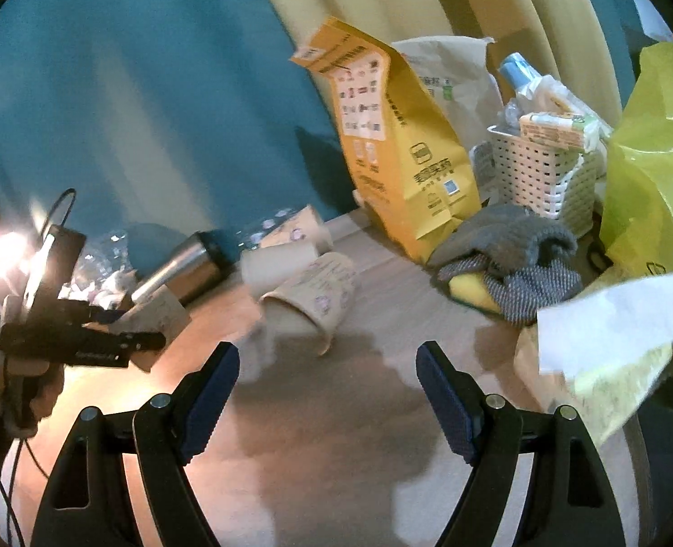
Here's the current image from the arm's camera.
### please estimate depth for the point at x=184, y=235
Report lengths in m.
The depth is 0.435 m.

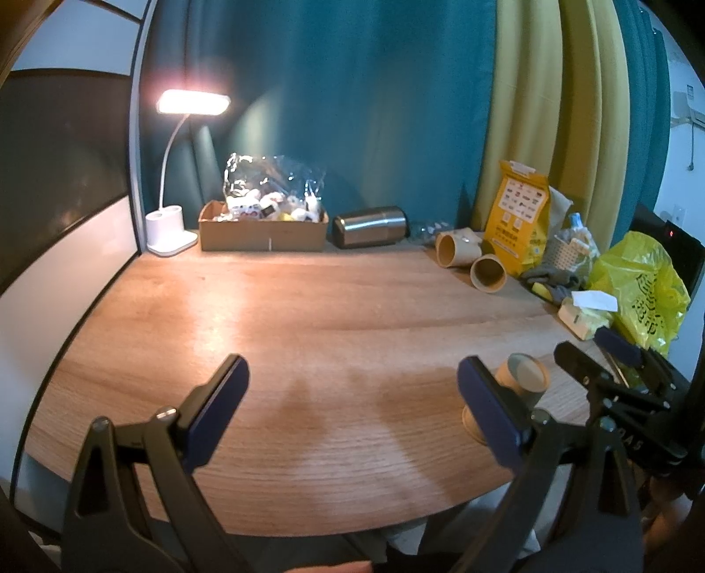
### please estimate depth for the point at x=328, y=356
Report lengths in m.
The depth is 0.308 m.

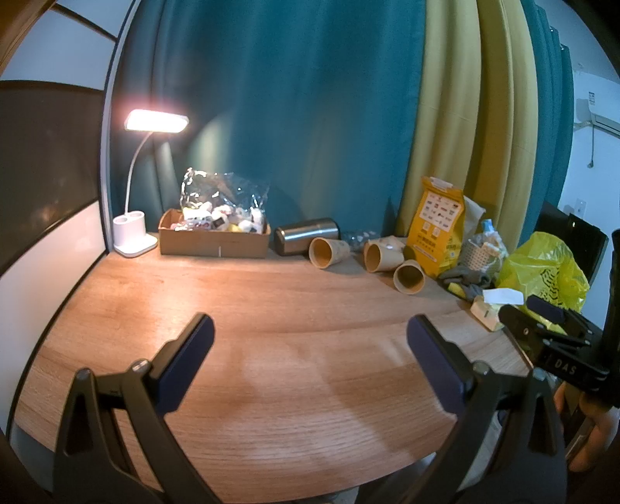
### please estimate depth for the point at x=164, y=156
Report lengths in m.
The depth is 0.436 m.

